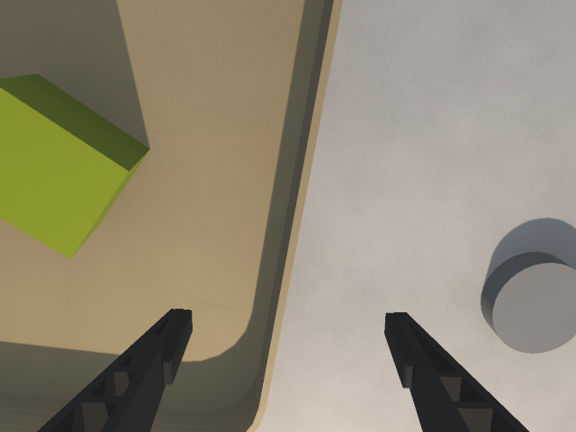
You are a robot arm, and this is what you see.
How far does the tray at (180, 205) lie from the point of view of this shot? Give it in mm. Number only. 212
Which one is more in the foreground, the block at (58, 163) or the surface at (212, 166)? block at (58, 163)
How far away does the cap at (531, 302) sit from the point where this was shot? Give it in mm. Number only. 225
Depth reading at the surface at (242, 69)? Give it in mm. Number only. 198
How far is the surface at (219, 122) from where the picture was taken? Give it in mm. Number only. 204
How far is it from the cap at (531, 302) over to the tray at (180, 205)? Give it in mm. Number only. 149
What depth does the camera see the surface at (507, 96) at? Give it in mm. Number only. 210
I'm wondering how far the block at (58, 163) is from the surface at (212, 166). Give it in mm. Number only. 59
